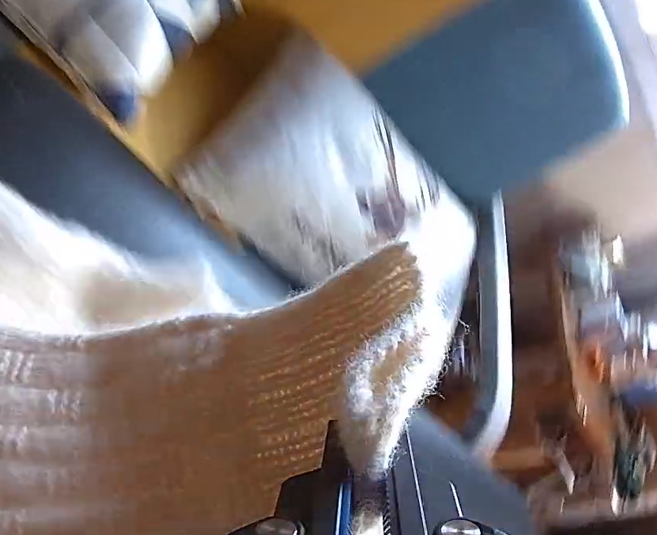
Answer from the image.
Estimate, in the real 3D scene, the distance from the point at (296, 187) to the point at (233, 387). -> 41.0 centimeters
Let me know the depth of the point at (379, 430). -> 9.7 centimeters
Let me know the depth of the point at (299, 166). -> 53.8 centimeters
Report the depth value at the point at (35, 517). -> 12.6 centimeters
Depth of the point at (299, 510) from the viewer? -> 7.7 centimeters
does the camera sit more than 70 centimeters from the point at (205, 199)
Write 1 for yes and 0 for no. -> 0
